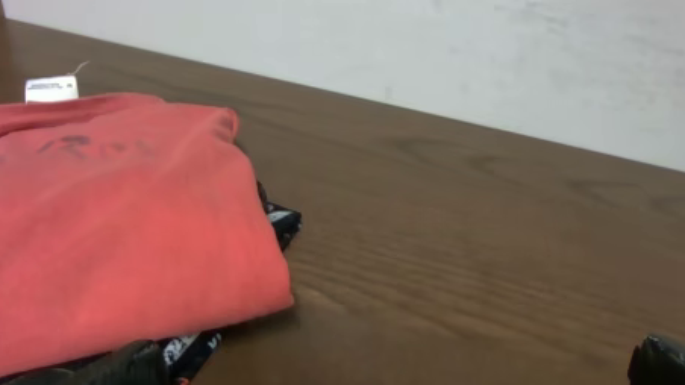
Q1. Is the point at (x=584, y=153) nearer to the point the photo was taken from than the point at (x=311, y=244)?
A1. No

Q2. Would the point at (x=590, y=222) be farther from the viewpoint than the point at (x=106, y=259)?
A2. Yes

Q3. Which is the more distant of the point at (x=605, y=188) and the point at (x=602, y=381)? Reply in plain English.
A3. The point at (x=605, y=188) is deeper.

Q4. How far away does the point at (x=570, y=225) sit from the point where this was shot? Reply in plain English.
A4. It's about 17.4 in away.

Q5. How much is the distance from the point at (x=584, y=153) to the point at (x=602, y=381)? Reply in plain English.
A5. 13.7 in or so.

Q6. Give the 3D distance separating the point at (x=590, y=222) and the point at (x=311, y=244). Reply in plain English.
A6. 10.8 in

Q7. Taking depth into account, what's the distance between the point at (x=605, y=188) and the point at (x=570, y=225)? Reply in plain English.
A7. 4.2 in

